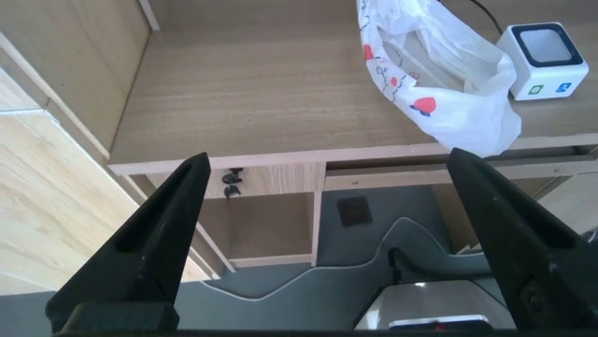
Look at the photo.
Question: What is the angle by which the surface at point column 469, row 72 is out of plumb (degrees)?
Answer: about 61°

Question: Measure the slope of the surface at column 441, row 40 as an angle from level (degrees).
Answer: about 36°

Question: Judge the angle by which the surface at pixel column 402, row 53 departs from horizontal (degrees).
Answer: about 2°

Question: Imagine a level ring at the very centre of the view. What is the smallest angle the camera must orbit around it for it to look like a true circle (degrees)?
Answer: about 34°

